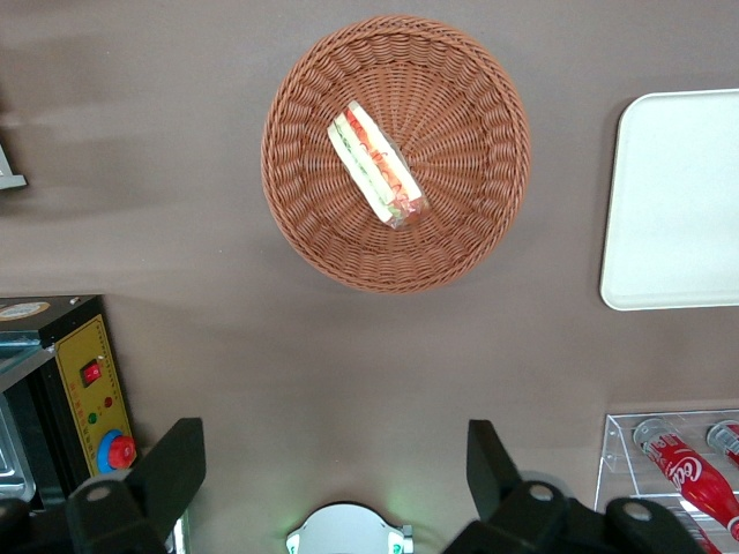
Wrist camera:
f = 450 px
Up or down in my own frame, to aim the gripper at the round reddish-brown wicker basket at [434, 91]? up
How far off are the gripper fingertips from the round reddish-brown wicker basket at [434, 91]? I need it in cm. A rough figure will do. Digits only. 44
